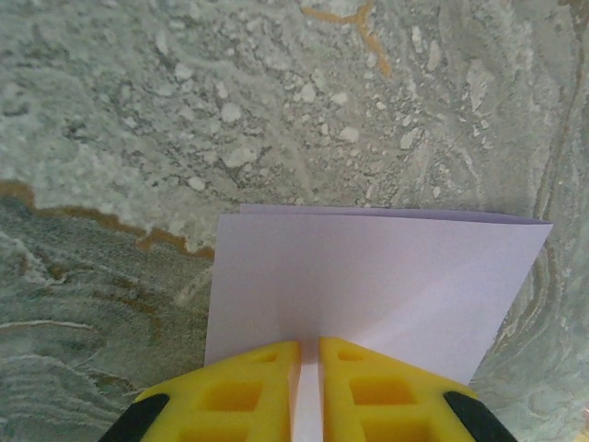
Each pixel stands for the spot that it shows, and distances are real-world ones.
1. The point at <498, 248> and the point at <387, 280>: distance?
4.0 cm
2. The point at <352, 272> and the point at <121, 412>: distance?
5.9 cm
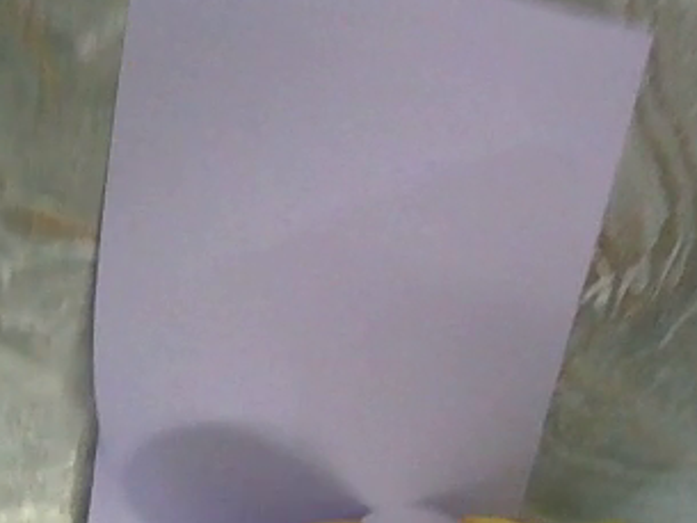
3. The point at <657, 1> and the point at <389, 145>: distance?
6.9 cm
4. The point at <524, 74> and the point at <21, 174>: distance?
9.1 cm
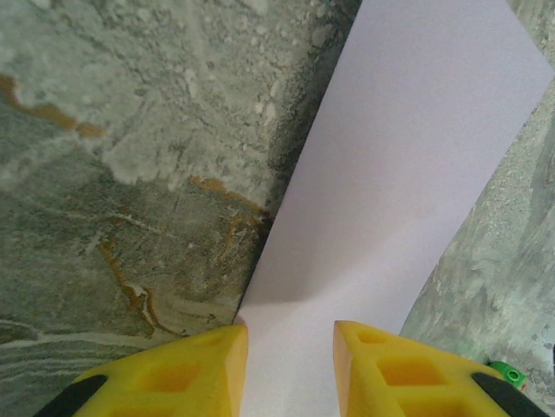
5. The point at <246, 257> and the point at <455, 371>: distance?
4.8 cm
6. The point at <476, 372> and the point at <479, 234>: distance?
12.8 cm
